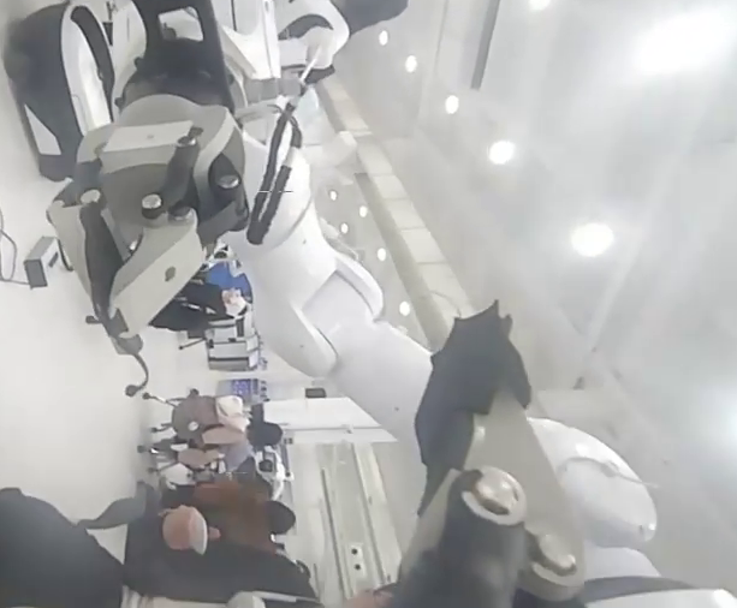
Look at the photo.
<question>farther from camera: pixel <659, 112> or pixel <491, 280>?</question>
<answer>pixel <491, 280></answer>
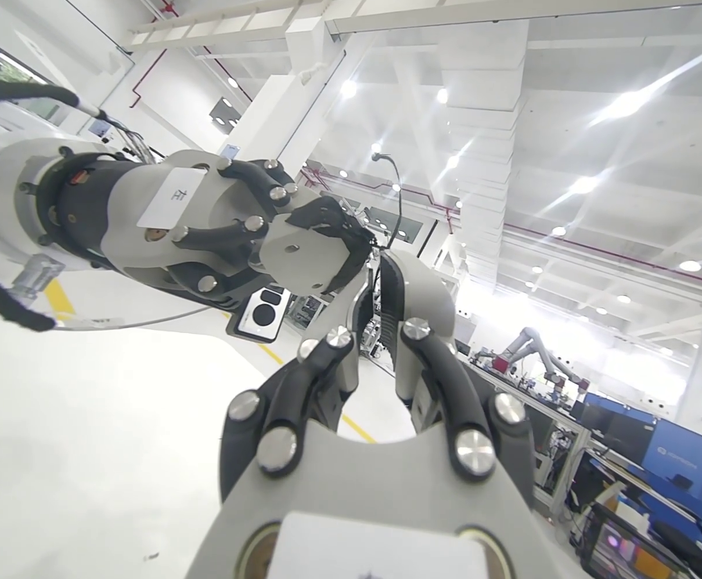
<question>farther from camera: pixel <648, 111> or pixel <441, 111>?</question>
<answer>pixel <441, 111></answer>
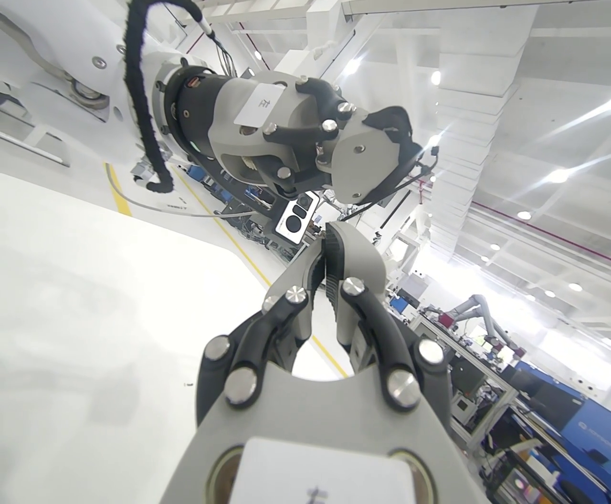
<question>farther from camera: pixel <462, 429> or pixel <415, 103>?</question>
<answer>pixel <415, 103></answer>
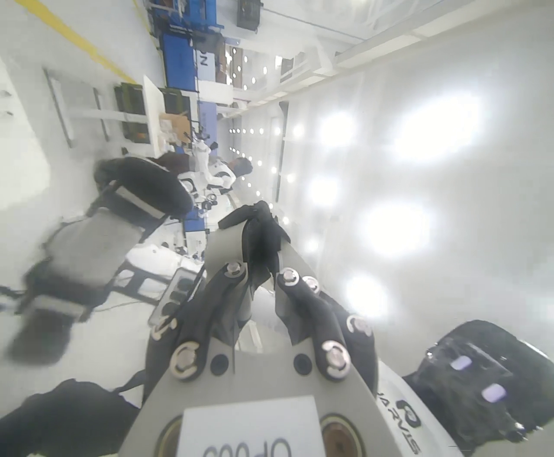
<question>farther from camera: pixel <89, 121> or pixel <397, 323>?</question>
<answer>pixel <397, 323></answer>
